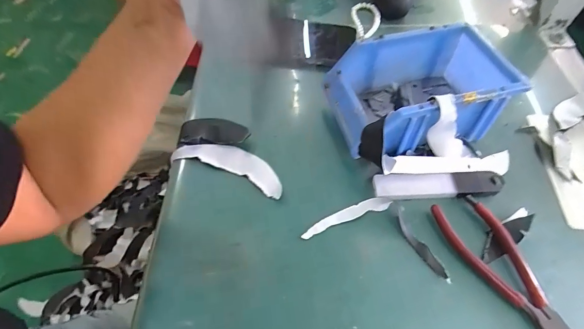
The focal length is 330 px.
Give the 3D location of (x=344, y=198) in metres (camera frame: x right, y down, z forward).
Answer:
(0.054, 0.034, 0.336)

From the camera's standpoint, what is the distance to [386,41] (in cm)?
37.0

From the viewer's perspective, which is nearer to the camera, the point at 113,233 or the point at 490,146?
the point at 490,146

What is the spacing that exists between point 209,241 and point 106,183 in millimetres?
103

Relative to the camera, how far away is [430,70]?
1.400 ft

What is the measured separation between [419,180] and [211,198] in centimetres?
21.4

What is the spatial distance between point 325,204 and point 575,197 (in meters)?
0.26

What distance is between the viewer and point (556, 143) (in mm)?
371

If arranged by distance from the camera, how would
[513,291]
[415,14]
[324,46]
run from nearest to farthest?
[513,291] → [324,46] → [415,14]

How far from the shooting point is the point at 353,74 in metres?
0.40

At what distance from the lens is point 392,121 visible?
1.016ft

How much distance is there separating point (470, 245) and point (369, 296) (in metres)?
0.11

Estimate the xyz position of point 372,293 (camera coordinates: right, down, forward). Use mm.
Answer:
(70, 112, 286)

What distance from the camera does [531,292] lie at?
0.28 m

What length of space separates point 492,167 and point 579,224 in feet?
0.30

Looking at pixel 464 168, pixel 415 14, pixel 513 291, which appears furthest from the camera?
pixel 415 14

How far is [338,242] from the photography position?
313mm

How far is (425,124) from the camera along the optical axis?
321 mm

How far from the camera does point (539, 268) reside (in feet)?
0.96

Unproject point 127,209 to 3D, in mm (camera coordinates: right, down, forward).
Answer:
(-423, 116, 844)

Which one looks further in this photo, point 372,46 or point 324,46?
point 324,46

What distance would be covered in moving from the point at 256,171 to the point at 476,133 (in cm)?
24.4

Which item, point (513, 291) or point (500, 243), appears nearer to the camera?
point (513, 291)
